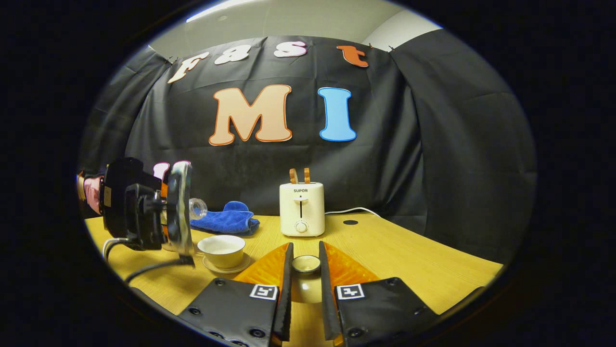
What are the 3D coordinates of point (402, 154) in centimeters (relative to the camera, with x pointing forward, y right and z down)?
(59.1, 41.9, -11.6)

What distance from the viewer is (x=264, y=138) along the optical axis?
621 millimetres

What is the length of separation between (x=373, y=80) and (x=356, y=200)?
744mm

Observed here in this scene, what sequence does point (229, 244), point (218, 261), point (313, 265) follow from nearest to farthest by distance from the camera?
1. point (313, 265)
2. point (218, 261)
3. point (229, 244)

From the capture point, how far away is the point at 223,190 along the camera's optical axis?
630 millimetres

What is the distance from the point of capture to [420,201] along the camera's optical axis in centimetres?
55.5

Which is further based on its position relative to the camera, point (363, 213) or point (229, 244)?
point (363, 213)

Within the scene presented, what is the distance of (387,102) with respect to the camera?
0.61 metres

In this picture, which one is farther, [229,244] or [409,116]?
[409,116]

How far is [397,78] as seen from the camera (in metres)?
0.59

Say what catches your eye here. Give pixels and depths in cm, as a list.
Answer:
- teacup lid (306,264): 11.2 cm
- wooden table (409,260): 21.2 cm

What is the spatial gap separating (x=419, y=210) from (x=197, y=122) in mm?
1172

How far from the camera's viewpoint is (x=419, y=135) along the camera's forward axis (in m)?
0.56

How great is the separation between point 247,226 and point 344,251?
0.900 feet

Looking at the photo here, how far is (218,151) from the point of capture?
609 millimetres

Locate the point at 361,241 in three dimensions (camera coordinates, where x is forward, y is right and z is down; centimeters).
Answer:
(35.3, 13.8, 19.0)

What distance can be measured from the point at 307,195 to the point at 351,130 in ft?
1.40

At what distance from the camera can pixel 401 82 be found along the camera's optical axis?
598mm
